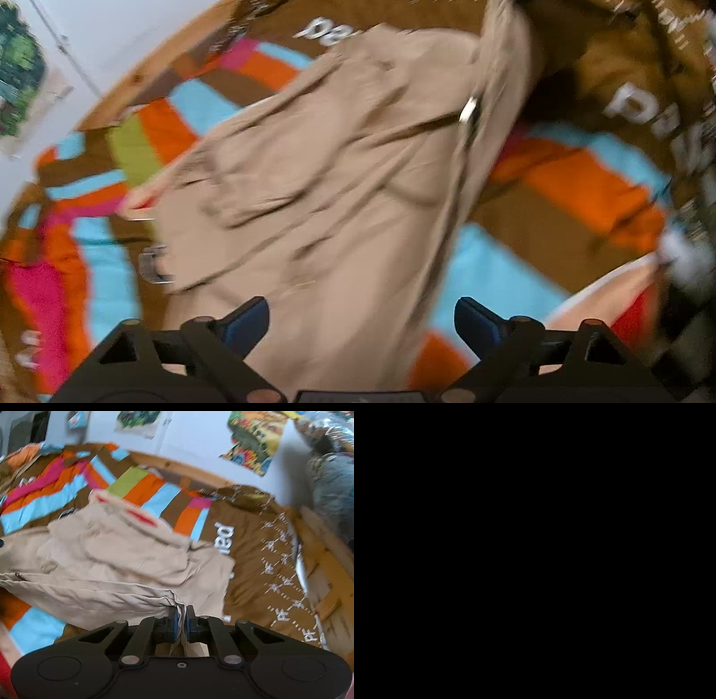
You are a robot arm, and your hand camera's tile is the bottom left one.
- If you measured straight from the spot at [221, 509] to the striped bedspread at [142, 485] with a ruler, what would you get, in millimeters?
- 347 millimeters
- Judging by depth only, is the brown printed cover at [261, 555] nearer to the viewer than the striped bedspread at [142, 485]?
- yes
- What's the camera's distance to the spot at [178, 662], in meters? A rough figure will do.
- 0.05 meters
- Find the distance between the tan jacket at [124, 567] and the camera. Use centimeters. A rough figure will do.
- 38 centimeters
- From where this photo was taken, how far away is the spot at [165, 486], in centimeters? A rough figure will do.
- 76 centimeters
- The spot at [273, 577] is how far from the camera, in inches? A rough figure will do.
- 17 inches
